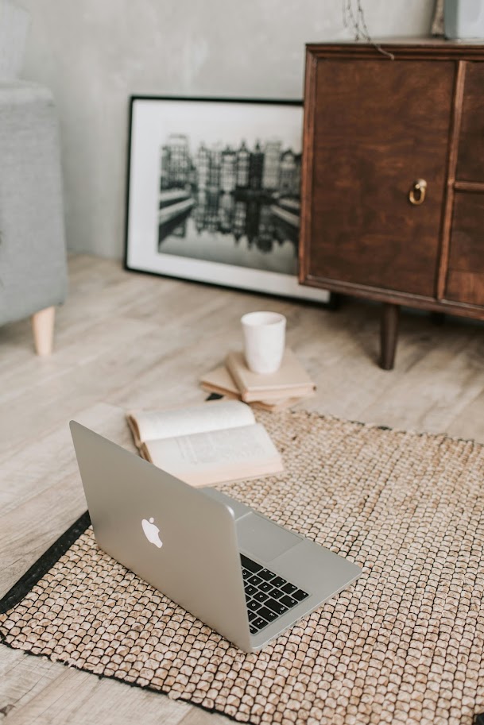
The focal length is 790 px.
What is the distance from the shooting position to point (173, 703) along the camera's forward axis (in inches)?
38.7

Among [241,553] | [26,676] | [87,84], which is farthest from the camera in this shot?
[87,84]

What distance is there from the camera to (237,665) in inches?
40.6

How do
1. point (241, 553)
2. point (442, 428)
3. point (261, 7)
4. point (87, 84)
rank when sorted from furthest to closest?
1. point (87, 84)
2. point (261, 7)
3. point (442, 428)
4. point (241, 553)

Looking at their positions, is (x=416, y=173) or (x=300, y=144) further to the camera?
(x=300, y=144)

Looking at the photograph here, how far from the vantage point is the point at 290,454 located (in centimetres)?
156

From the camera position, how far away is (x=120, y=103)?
2.76 m

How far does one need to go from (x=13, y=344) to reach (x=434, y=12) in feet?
4.66

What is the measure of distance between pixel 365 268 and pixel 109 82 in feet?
4.55

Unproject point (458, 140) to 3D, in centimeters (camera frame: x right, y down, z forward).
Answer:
(45, -47, 166)

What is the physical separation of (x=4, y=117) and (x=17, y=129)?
0.04 meters

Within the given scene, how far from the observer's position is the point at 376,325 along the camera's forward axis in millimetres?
2273

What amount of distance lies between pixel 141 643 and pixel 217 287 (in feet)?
5.44

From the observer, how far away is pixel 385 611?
1.14 meters

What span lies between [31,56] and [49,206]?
48.9 inches

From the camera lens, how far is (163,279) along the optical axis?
2.71 meters

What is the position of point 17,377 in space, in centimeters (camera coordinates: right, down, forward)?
(-54, 4, 193)

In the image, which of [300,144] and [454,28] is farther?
[300,144]

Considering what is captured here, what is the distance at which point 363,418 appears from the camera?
5.66ft

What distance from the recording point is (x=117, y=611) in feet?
3.73

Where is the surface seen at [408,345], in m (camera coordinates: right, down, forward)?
(0.45, -0.04, 2.13)

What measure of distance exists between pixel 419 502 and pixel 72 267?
1.81 meters
